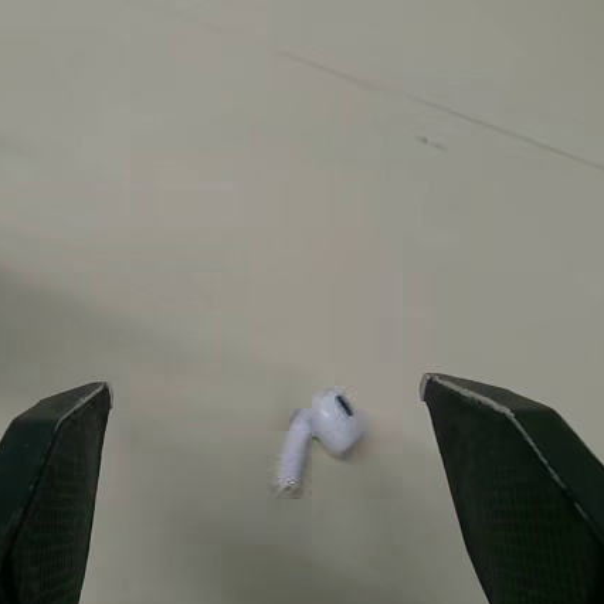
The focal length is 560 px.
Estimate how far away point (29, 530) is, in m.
0.06
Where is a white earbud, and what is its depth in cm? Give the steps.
Pixel: (332, 421)
Endpoints: (277, 472), (350, 405)
Apparent size = sqrt((350 - 277)**2 + (472 - 405)**2) = 99 px
True size ~ 2.8 cm
Depth = focal length * true size / apparent size = 560 * 2.8 / 99 = 15.8 cm
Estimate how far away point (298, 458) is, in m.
0.15
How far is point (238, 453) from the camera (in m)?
0.15
